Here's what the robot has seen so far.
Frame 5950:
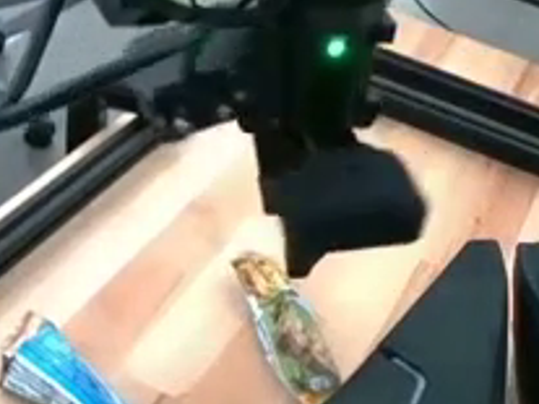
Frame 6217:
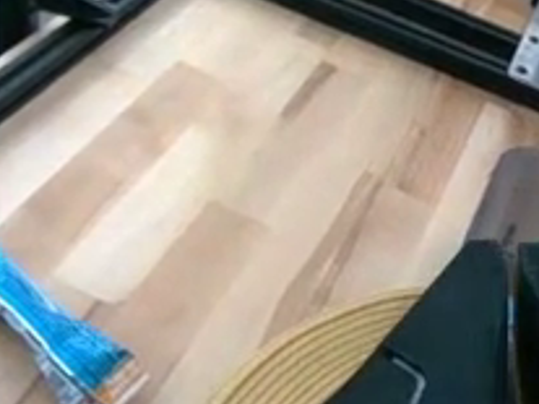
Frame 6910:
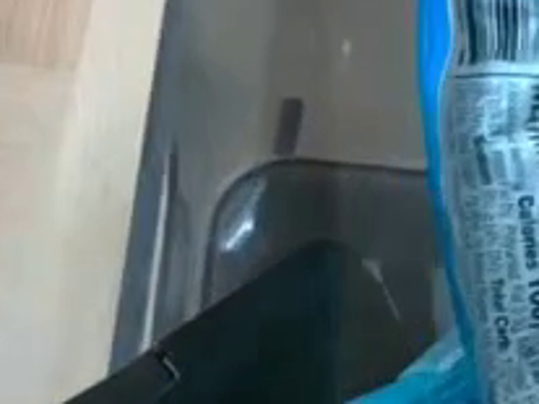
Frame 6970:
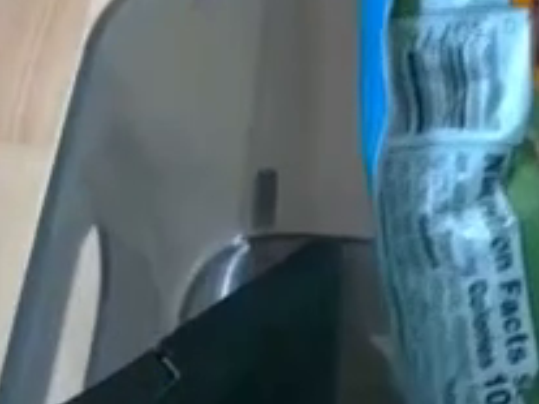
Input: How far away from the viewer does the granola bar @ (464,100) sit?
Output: 9.7 cm.
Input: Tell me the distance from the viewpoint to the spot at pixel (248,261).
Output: 19.7 cm.
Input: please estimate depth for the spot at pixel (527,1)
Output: 9.7 cm.
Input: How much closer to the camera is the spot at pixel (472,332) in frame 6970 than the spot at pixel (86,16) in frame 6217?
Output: 52.4 cm.
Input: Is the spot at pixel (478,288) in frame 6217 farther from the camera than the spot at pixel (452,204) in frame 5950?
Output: No.
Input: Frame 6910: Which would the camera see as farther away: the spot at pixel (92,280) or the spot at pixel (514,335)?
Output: The spot at pixel (92,280).
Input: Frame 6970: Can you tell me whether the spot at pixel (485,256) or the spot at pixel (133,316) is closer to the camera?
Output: The spot at pixel (485,256).
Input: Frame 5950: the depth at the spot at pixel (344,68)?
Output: 37.6 cm.
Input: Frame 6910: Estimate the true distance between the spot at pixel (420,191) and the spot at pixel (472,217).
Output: 8.5 cm.
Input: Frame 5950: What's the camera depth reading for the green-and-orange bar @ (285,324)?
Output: 50.7 cm.
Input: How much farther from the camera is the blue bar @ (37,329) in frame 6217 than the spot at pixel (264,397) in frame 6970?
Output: 36.1 cm.
